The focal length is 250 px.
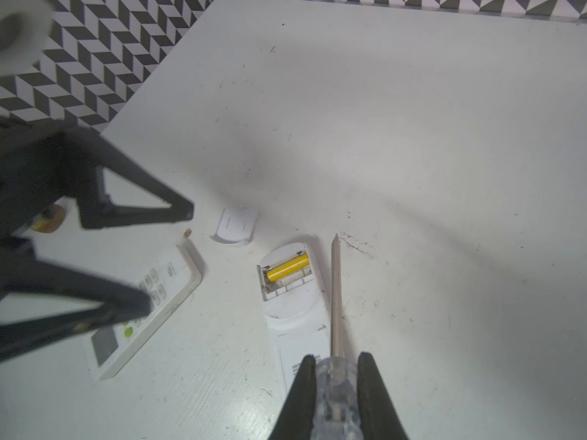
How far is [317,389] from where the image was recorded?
0.078m

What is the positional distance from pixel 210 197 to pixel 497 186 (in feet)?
0.996

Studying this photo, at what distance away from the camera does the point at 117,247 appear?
356mm

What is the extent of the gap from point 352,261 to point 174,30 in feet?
2.037

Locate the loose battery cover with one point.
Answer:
(236, 227)

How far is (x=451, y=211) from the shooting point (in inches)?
7.63

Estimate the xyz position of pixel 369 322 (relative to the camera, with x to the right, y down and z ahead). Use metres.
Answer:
(0.062, 0.077, 0.187)

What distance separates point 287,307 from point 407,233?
119 mm

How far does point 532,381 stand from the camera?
130 mm

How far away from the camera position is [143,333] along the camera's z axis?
0.267 m

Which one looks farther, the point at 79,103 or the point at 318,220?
the point at 79,103

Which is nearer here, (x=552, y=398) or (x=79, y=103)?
(x=552, y=398)

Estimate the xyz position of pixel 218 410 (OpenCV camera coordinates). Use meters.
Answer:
(-0.062, 0.151, 0.213)

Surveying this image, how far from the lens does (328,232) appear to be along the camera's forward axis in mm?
234

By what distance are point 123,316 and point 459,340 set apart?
205mm

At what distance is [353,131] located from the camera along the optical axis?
27.3 centimetres

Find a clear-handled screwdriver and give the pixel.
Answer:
(335,297)

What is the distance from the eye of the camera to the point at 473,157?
204 mm

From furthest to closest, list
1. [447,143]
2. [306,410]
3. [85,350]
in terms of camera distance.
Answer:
[85,350] → [447,143] → [306,410]
